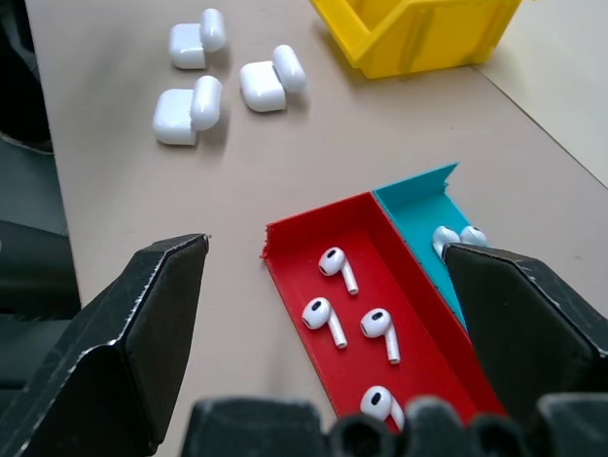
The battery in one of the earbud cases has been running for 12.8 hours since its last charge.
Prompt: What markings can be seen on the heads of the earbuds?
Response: The earbud heads have dark oval markings on them.

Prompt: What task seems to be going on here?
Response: Sorting or packing wireless earbuds

Prompt: Distance from camera to the yellow bin seen at (421,27): does it exceed 60 centimeters? Write 1 for yes and 0 for no.
Response: 0

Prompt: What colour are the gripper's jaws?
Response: The gripper's jaws are black.

Prompt: Tell which is farther away: the red tray seen at (326,316) or the spot at pixel (160,396).
Response: red tray seen at (326,316)

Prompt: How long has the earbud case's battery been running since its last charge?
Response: It has been running for 12.8 hours since its last charge.

